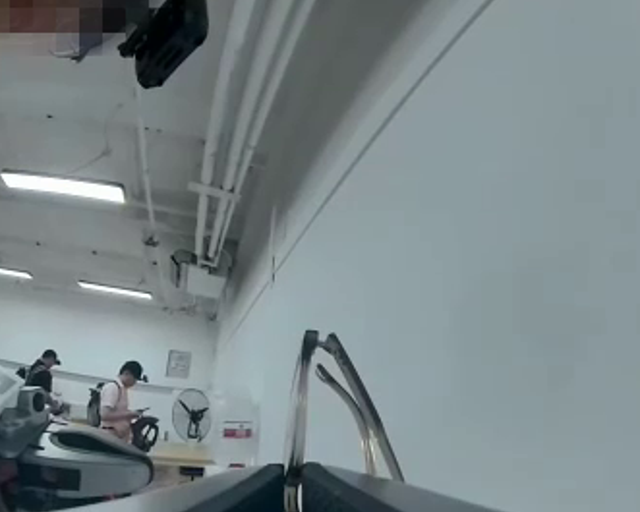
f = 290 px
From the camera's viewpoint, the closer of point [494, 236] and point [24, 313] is point [494, 236].
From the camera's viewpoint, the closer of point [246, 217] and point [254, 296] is point [254, 296].
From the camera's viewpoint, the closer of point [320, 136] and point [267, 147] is point [320, 136].
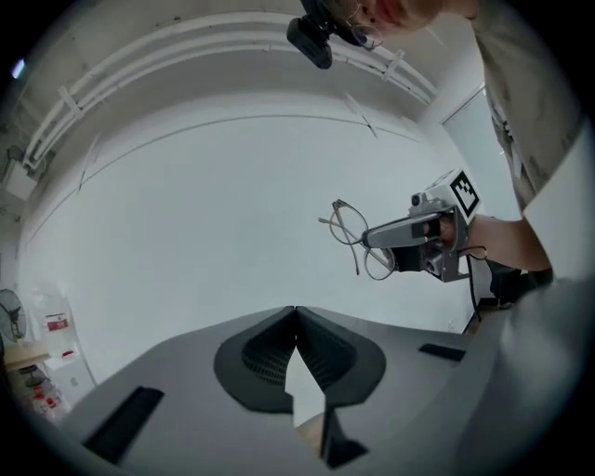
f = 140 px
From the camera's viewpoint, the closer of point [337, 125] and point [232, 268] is point [232, 268].
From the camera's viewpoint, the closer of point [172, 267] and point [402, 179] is point [172, 267].
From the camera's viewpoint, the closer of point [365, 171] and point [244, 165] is point [244, 165].
